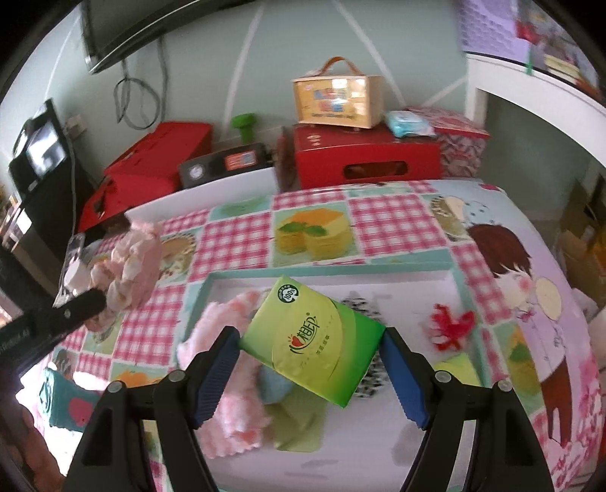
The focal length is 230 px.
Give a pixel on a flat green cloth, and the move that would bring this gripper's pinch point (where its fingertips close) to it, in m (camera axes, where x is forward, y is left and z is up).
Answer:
(299, 428), offset (0.036, 0.008, -0.102)

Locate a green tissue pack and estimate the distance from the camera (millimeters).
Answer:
[314,341], 105 millimeters

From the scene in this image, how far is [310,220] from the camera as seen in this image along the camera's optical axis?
1.121 ft

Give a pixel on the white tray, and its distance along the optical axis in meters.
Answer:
(416,280), 0.245 meters

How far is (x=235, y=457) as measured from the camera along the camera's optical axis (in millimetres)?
152

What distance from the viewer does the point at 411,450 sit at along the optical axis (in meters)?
0.138

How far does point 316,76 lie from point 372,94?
141 mm

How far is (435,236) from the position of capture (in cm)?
28.8

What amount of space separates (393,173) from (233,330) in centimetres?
47.2

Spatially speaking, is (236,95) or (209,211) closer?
(209,211)

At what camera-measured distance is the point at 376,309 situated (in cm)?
23.5

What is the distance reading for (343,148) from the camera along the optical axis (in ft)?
1.402

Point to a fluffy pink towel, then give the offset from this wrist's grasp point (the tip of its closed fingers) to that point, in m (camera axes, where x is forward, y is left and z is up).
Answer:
[230, 413], offset (0.008, 0.056, -0.068)

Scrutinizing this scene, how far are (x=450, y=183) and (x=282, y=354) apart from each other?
437 mm

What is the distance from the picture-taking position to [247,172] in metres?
0.418

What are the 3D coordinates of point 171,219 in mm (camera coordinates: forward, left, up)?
(413, 280, 98)

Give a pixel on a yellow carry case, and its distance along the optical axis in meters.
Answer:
[337,98], 0.435 meters

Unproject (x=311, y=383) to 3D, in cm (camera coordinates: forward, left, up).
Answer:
(9.7, -0.2, -5.3)

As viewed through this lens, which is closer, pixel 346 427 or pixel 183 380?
pixel 183 380

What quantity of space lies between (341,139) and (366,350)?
47.7 cm

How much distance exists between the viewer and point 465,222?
0.970ft

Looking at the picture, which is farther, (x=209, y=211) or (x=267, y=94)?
(x=267, y=94)
